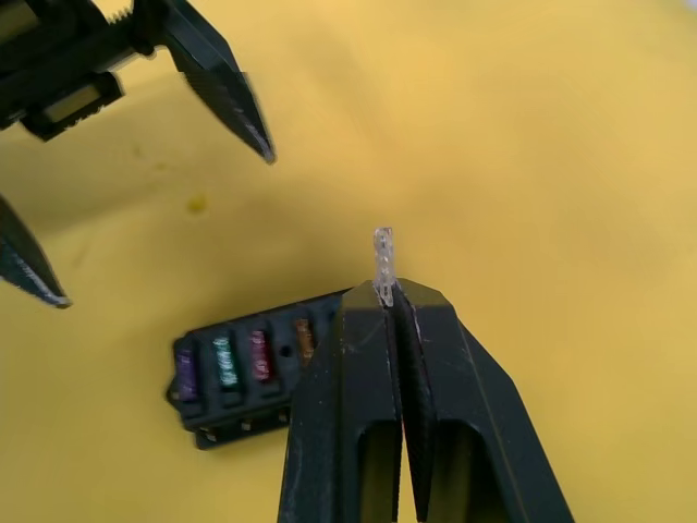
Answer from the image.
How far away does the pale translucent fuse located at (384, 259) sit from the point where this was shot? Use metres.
Looks like 0.101 metres.

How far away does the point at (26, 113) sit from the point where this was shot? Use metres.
Looks like 0.142 metres.

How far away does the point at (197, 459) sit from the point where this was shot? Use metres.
Looks like 0.171 metres.

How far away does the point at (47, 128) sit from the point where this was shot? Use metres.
Looks like 0.150 metres.

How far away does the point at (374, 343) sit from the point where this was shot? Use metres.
Looks like 0.068 metres.

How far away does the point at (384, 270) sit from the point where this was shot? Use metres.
Looks like 0.097 metres.

